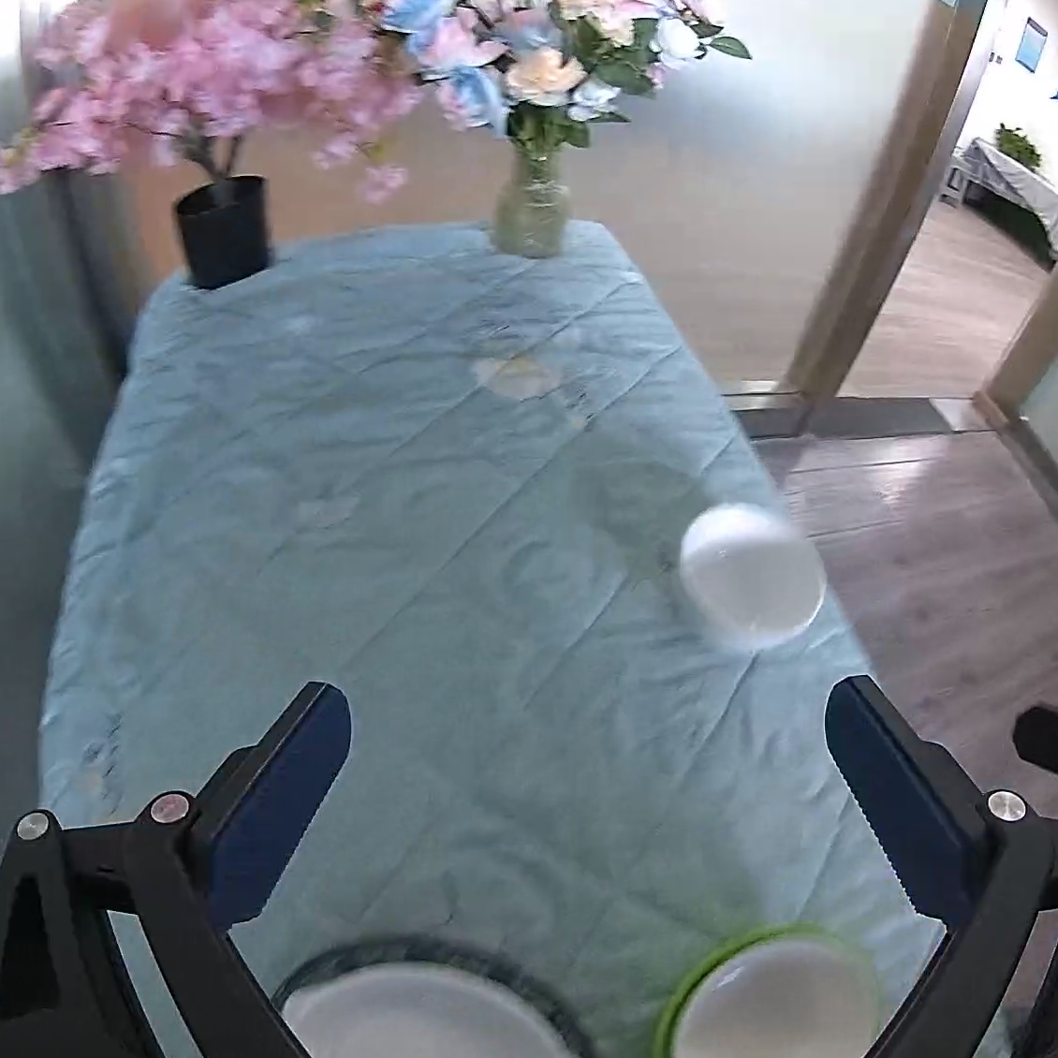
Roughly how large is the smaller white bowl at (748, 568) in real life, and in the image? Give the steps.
Physical span: about 10.1 cm
Opposite edges: (708, 509), (796, 637)
Span in the image = sqrt((796 - 708)^2 + (637 - 509)^2) = 155 px
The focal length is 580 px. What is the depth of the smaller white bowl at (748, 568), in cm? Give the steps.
Depth = focal length * physical span / span in the image = 580 * 10.1 / 155 = 37.8 cm
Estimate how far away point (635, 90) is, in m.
0.501
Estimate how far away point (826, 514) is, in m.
1.163
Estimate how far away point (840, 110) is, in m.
0.750
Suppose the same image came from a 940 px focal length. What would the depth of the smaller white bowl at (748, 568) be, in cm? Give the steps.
Depth = focal length * physical span / span in the image = 940 * 10.1 / 155 = 61.3 cm
